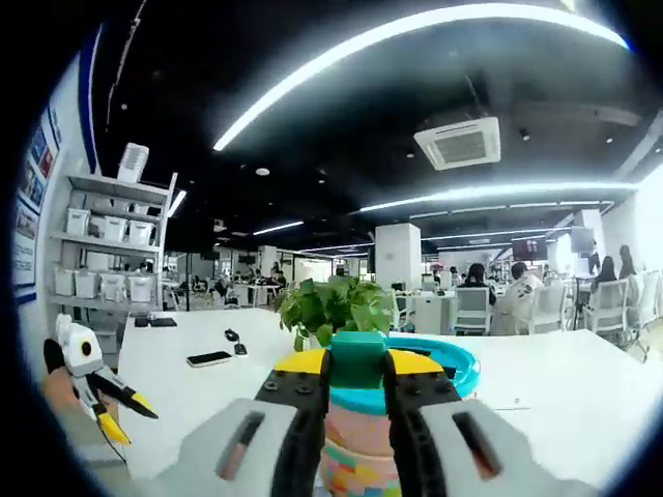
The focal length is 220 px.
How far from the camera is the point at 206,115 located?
172.8 centimetres

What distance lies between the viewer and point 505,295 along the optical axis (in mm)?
2056

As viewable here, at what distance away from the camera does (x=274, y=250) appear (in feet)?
19.066

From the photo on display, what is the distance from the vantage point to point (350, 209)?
4649 millimetres

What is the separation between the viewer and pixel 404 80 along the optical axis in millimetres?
1478

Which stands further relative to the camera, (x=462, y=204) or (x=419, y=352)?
(x=462, y=204)

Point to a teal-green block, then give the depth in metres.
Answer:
(358, 358), 0.111 metres

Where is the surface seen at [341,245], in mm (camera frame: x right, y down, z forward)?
(-208, -192, 5487)

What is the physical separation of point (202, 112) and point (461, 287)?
12.092ft

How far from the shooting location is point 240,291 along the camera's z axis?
18.519 ft

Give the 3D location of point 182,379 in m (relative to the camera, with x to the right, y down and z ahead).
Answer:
(-0.454, 0.343, 0.385)

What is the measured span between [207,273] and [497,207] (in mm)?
7979

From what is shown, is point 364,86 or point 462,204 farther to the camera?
point 462,204

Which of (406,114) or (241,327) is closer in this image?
(241,327)

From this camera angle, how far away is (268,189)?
3.700 m

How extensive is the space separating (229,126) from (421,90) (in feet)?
6.640

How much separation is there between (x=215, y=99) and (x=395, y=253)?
4578 mm

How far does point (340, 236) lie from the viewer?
533.8cm
